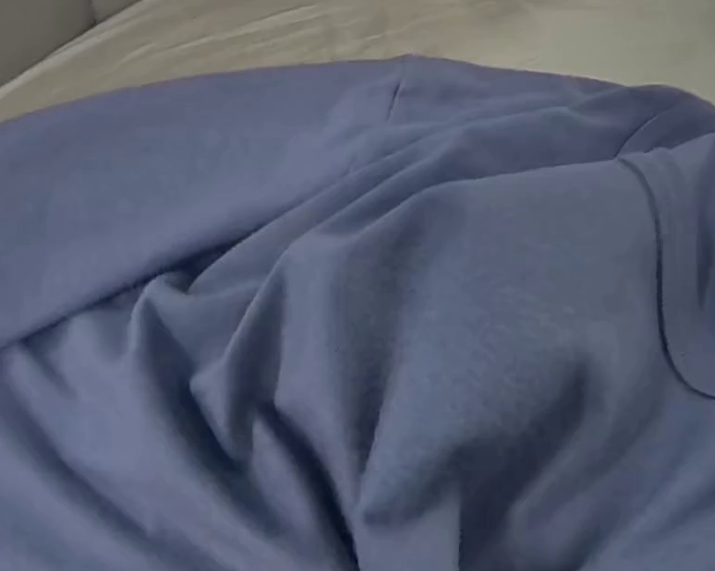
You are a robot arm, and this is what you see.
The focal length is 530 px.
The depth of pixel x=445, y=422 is 5 inches.
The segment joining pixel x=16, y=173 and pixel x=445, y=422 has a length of 9 inches.
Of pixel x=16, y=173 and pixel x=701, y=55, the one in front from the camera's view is pixel x=16, y=173.
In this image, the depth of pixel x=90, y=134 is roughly 9 inches.
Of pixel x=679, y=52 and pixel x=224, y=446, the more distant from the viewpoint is pixel x=679, y=52.
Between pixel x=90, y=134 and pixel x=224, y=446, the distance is 7 inches.
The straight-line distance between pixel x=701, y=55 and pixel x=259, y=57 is 13 inches.
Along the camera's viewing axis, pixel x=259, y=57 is 12 inches out.
